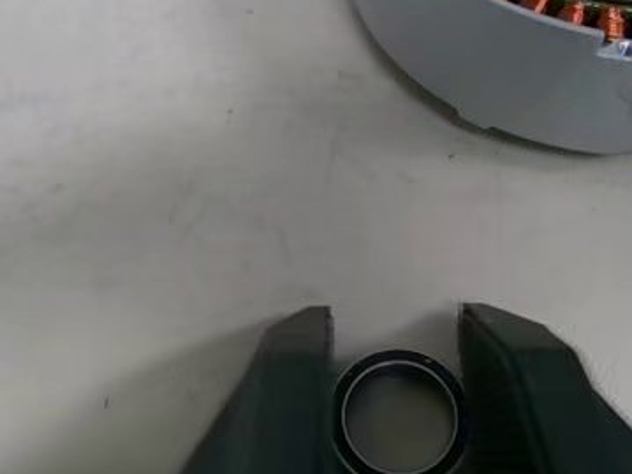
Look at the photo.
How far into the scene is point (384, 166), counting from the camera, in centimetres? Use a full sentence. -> Seen from the camera, point (384, 166) lies at a depth of 11.7 cm.
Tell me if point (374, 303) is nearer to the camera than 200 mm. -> yes
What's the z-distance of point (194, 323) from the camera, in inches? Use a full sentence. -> The camera is separated from point (194, 323) by 4.1 in.
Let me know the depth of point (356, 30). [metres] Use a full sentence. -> The camera is separated from point (356, 30) by 0.134 m.
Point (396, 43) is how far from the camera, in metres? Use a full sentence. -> Point (396, 43) has a depth from the camera of 0.118 m.
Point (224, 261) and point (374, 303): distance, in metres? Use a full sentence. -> In the real scene, point (224, 261) and point (374, 303) are separated by 0.024 m, point to point.
